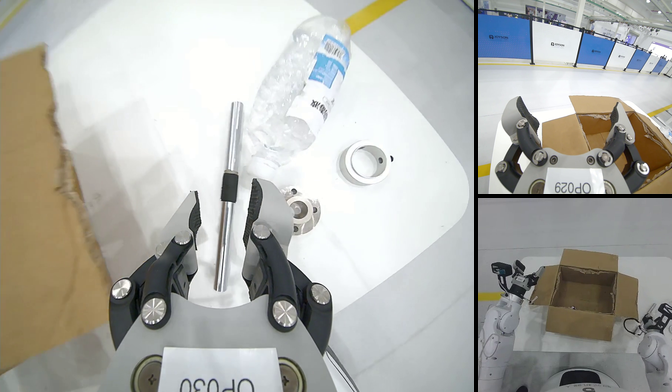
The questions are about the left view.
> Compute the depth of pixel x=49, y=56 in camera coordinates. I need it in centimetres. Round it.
116 centimetres
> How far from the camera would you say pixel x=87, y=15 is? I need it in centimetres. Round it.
116 centimetres
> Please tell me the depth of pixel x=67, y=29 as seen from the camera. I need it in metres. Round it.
1.18 metres
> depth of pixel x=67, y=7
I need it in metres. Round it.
1.22 metres
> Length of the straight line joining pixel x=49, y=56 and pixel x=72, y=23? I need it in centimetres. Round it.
31 centimetres
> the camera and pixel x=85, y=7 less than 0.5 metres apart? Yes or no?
No
